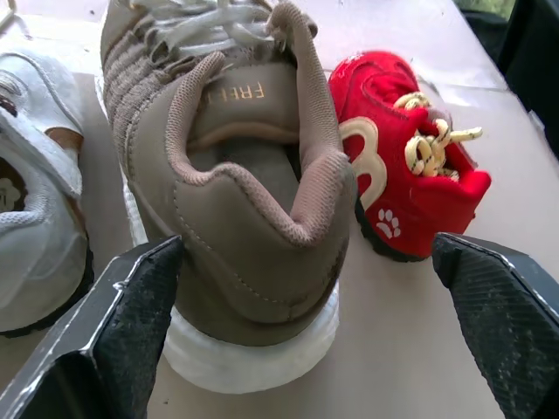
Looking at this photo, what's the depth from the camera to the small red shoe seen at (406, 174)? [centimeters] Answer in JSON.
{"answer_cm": 16.3}
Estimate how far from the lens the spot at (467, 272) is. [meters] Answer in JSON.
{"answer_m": 0.085}
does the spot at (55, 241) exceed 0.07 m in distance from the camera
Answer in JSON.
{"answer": true}
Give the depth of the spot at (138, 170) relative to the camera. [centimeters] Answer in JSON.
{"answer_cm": 10.0}
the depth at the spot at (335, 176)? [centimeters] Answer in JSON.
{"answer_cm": 8.8}
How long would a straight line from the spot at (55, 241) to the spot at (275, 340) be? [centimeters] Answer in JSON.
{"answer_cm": 9.4}
